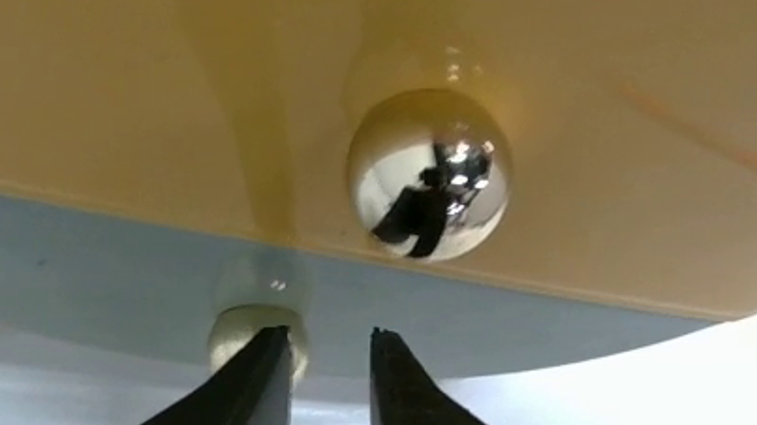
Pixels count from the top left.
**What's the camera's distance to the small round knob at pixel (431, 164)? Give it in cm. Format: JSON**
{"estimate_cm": 9.4}

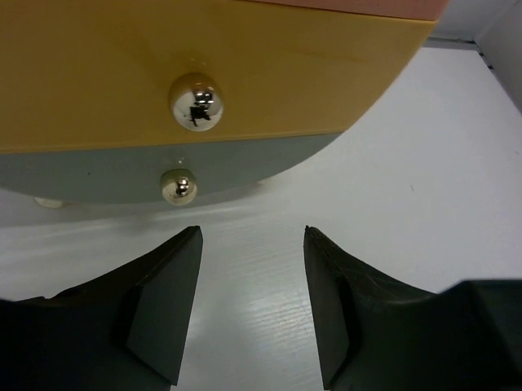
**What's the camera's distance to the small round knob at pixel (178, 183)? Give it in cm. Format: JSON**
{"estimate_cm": 19.0}

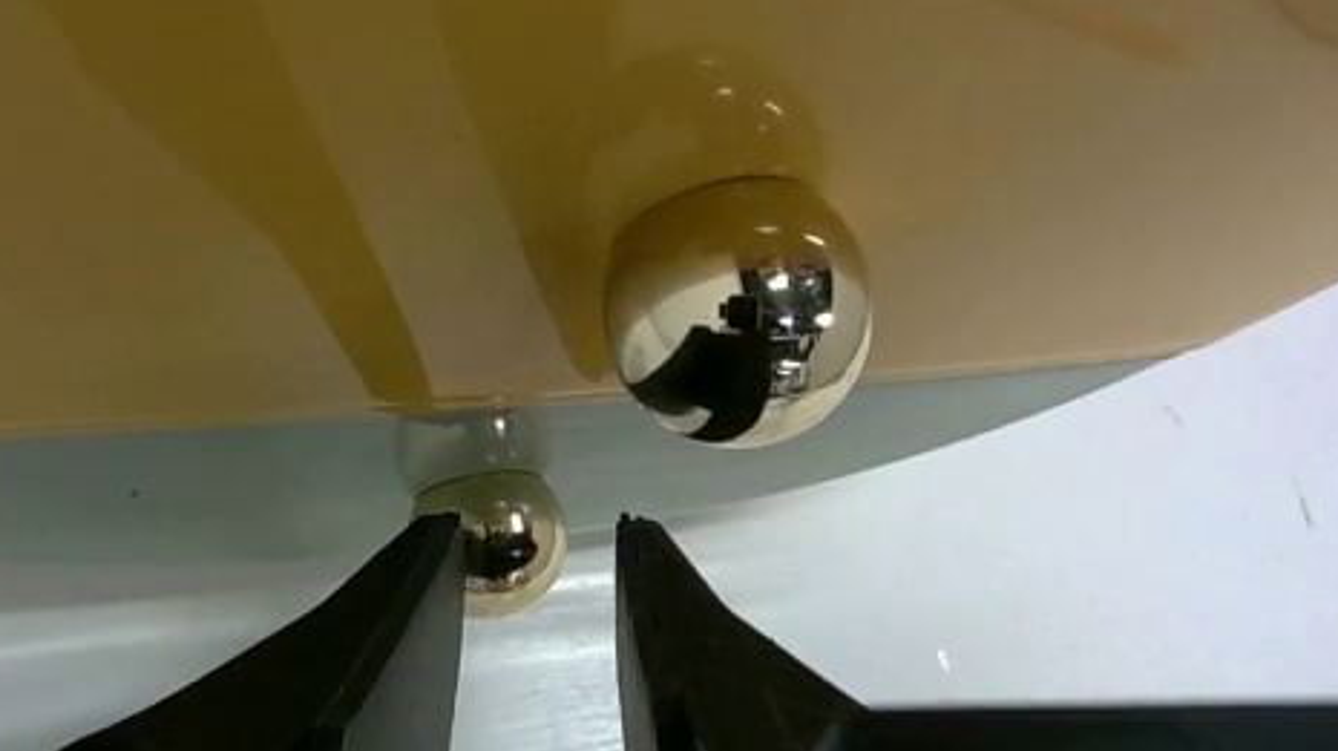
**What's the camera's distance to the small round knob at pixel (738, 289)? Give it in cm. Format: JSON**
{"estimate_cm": 8.6}

